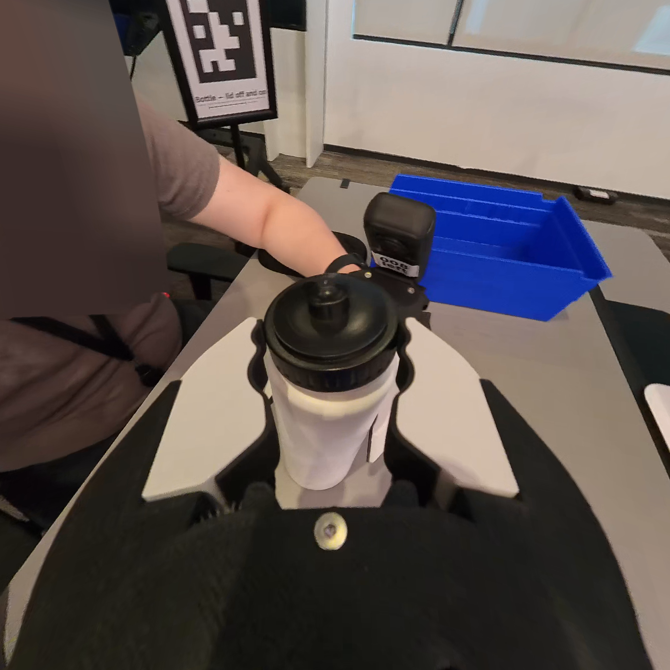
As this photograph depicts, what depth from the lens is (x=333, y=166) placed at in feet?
8.09

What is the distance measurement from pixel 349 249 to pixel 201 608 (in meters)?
0.49

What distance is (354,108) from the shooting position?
236.6 cm

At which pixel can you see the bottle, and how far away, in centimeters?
(322, 435), 16.2 centimeters

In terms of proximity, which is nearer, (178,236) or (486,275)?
(486,275)

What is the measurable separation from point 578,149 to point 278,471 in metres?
3.20

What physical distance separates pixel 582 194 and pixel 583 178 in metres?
0.16

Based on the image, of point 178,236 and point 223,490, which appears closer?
point 223,490

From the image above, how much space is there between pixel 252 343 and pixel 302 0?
56.74 inches

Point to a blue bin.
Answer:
(507,253)

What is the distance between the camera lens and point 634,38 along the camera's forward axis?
1.80 m

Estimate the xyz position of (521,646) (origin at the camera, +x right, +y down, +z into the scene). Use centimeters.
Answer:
(2.5, 4.2, 3.8)

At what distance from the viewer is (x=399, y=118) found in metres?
2.35

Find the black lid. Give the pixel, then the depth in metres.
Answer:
[329, 337], 0.122 metres

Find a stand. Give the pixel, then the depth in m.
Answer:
(221, 54), 0.666 m

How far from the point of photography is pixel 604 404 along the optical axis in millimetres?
349

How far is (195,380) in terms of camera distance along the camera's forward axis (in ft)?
0.30

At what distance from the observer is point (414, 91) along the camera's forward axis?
86.62 inches

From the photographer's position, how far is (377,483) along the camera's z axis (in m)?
0.28

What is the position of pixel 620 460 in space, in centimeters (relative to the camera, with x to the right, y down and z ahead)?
(31.3, 13.8, 30.8)

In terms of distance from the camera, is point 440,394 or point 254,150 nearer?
point 440,394
